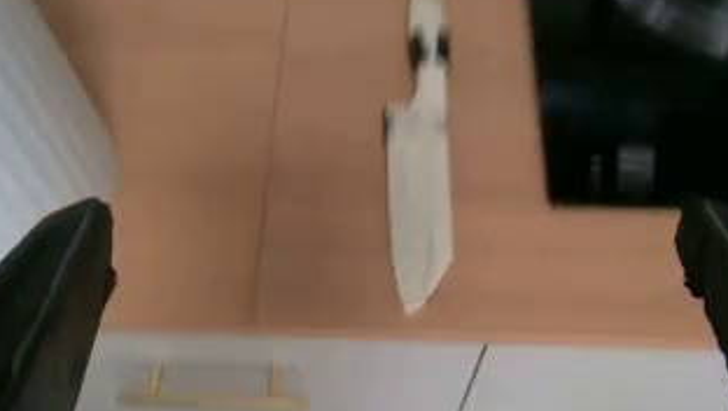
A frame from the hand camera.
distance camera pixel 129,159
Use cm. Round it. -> 53 cm
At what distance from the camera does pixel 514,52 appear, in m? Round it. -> 0.57 m
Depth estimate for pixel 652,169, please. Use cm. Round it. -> 52 cm
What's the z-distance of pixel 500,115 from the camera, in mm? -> 545 mm
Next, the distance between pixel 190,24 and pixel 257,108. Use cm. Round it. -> 10 cm
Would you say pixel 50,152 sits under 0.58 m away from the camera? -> Yes
